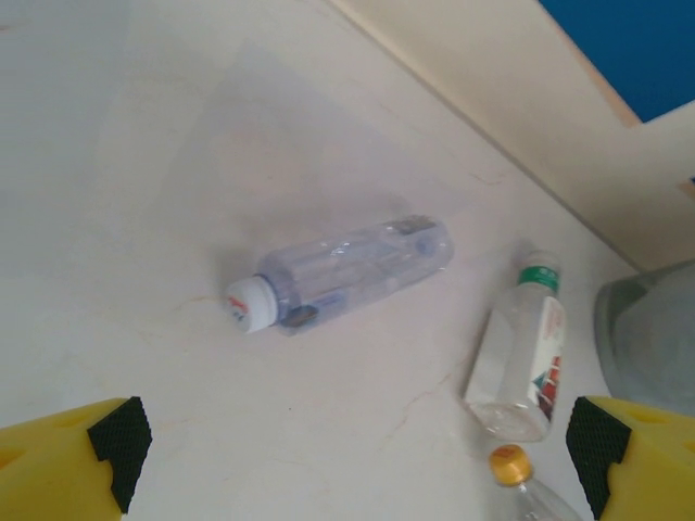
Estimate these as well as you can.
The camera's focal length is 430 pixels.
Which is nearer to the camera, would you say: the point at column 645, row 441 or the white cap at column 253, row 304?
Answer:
Going with the point at column 645, row 441.
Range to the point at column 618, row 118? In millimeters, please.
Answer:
The depth is 495 mm.
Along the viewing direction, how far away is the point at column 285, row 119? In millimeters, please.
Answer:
Approximately 347 mm.
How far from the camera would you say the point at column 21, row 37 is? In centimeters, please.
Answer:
Close to 24.9 cm.
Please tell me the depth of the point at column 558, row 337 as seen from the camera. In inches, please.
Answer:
The depth is 14.8 in.
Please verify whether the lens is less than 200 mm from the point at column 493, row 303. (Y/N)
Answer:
N
